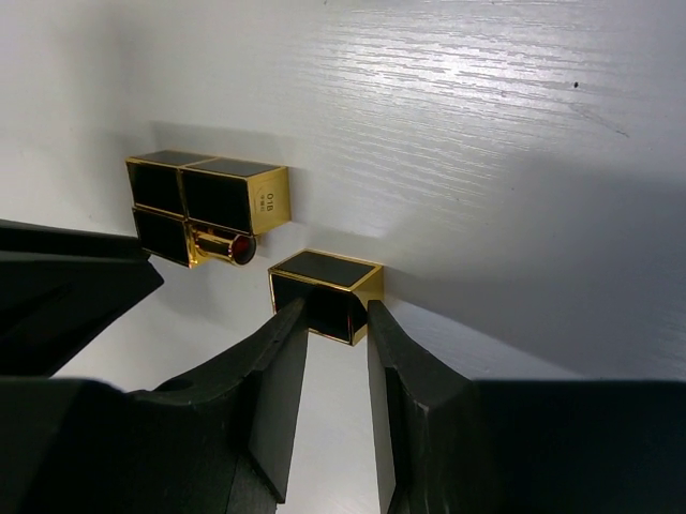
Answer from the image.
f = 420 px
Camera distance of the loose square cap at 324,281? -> 145 millimeters
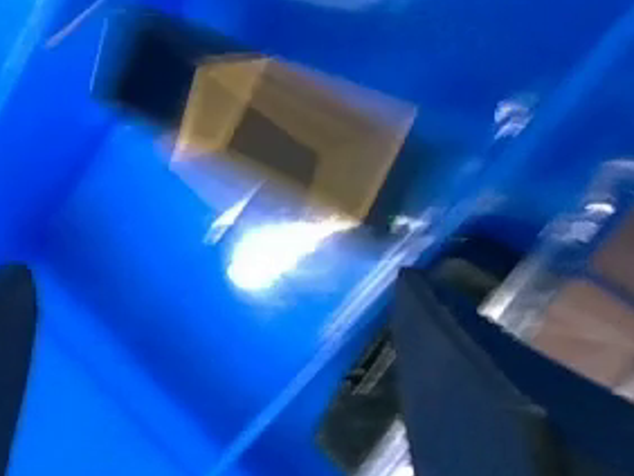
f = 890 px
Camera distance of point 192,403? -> 251 millimeters
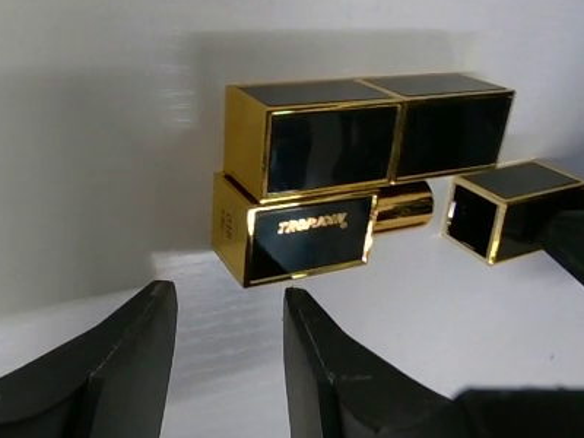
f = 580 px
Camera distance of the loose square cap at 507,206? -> 176 millimeters
